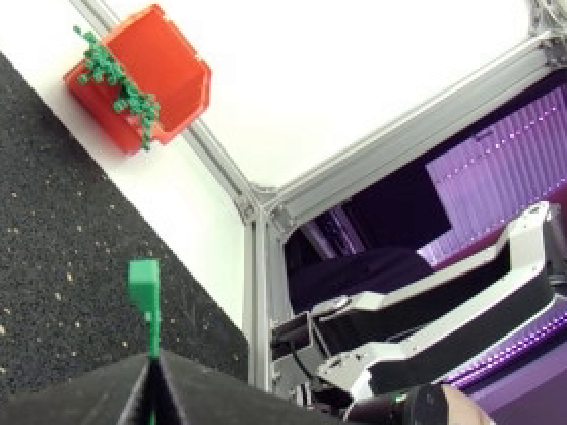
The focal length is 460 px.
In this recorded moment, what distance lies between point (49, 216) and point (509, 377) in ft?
14.507

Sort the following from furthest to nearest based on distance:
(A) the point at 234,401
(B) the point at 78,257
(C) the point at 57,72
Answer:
(C) the point at 57,72 → (B) the point at 78,257 → (A) the point at 234,401

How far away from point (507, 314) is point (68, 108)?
51.2cm

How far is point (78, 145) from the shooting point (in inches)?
17.22

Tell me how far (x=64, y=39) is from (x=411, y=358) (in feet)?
1.941

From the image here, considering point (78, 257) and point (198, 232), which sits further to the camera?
point (198, 232)

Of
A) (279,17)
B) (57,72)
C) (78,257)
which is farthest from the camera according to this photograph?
(279,17)

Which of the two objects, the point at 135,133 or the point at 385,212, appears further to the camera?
the point at 385,212

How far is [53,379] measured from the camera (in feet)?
0.849

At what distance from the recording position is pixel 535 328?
12.598ft

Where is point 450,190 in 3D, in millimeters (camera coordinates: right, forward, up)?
(1110, 2904, 153)

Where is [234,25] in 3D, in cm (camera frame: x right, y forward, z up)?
(-7.2, 77.5, 33.3)

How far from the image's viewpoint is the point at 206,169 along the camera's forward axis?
837mm

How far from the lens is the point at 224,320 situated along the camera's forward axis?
1.787 ft

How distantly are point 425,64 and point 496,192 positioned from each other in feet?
7.876

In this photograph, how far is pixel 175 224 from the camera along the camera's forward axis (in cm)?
58.8

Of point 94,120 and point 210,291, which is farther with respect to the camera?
point 210,291

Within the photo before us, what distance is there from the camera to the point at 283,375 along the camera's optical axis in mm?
548

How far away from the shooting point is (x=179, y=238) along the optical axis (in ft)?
1.894

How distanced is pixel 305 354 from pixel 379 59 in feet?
1.822

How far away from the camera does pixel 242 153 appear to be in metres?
0.890

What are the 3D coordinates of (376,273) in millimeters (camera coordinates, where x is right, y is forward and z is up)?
(243, 1160, -150)

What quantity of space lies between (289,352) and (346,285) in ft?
2.063
